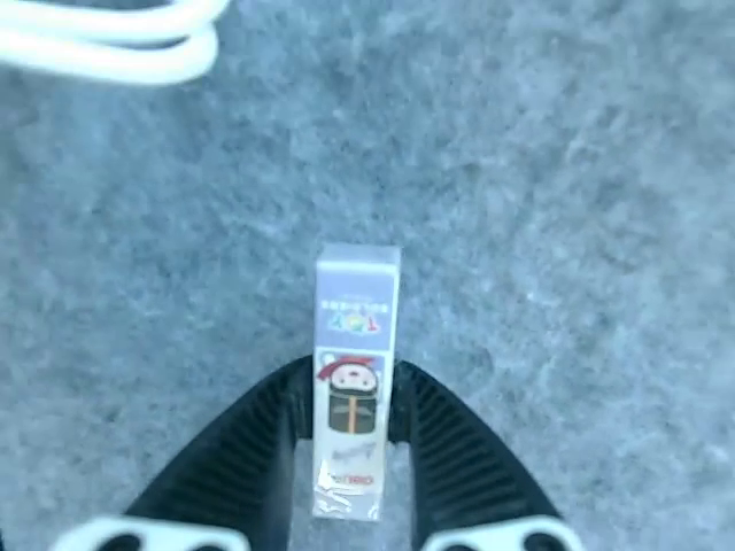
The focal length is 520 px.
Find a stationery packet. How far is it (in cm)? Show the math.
Pixel: (357, 300)
Opposite edges: (314, 380), (392, 384)
Size in pixels = √((392 - 314)² + (384 - 380)²) = 78 px
Physical size ≈ 1.7 cm
Distance from the camera = focal length · physical size / size in pixels = 520 · 1.7 / 78 = 11.3 cm
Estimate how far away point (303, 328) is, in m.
0.143
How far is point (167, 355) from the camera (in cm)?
14.6
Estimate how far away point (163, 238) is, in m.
0.140
